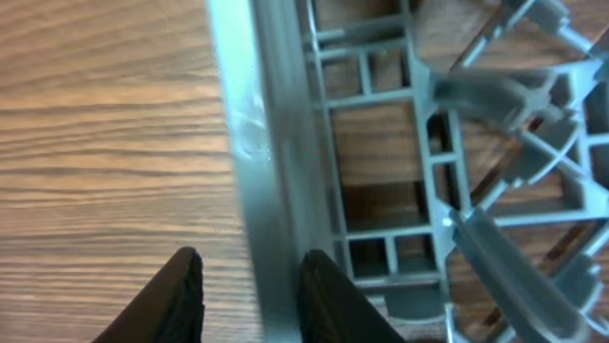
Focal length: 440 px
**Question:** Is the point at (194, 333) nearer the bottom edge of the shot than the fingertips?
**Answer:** Yes.

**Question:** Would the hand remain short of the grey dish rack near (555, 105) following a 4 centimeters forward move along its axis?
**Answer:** Yes

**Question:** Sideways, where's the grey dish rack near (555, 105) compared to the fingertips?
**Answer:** It's 108 millimeters to the right.

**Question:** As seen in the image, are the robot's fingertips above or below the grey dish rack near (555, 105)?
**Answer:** In the image, the robot's fingertips are below the grey dish rack near (555, 105).

